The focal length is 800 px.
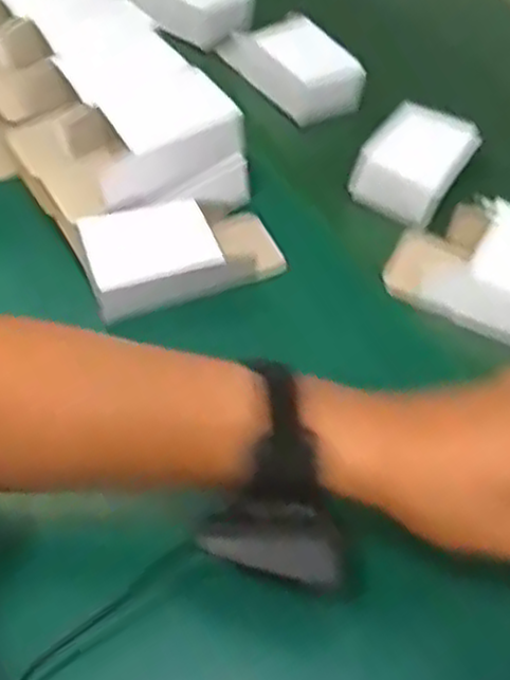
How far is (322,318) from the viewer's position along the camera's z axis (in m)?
0.681

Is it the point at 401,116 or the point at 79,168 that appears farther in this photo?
the point at 401,116

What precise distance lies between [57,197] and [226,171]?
0.428ft

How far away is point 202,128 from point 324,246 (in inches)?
6.23

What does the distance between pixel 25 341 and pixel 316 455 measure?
143 mm

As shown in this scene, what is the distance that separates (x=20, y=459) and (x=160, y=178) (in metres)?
0.267

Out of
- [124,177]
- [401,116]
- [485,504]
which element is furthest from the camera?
[401,116]

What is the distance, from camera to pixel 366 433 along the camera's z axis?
36.2 centimetres

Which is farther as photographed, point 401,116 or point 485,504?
point 401,116

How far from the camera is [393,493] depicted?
1.196 ft

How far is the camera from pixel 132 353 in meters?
0.384

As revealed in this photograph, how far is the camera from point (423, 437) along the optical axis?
36.2 cm

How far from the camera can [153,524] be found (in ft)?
1.685

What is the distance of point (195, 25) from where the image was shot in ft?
2.559

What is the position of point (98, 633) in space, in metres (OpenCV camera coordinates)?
(-0.084, 0.155, 0.436)

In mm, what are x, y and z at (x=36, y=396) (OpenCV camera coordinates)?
(-102, 26, 372)

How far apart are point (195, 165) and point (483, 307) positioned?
0.229m

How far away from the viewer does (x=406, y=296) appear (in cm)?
60.0

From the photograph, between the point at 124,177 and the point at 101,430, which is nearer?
the point at 101,430

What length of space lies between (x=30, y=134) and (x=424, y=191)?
1.029 feet

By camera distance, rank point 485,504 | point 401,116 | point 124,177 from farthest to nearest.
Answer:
point 401,116
point 124,177
point 485,504

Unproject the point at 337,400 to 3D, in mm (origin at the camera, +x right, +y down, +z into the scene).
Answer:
(36, 26, 367)

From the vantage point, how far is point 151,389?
0.387 metres
